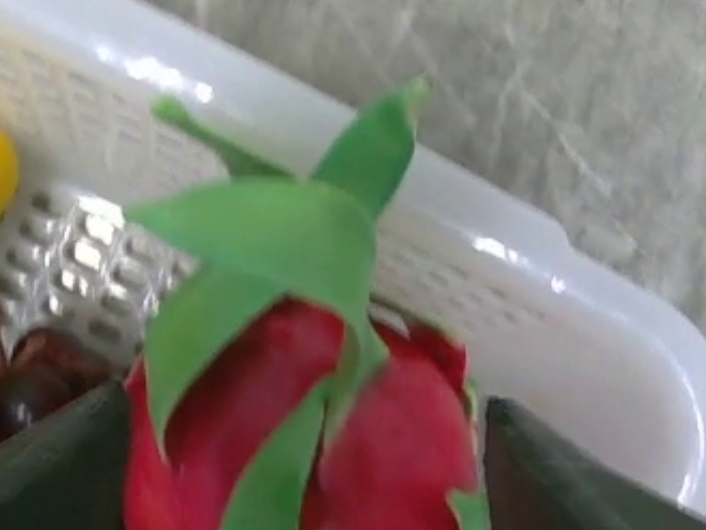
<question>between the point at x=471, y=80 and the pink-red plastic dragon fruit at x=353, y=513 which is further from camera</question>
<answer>the point at x=471, y=80</answer>
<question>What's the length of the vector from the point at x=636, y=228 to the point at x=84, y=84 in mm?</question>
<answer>about 193 mm</answer>
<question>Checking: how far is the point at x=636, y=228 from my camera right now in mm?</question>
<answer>about 292 mm</answer>
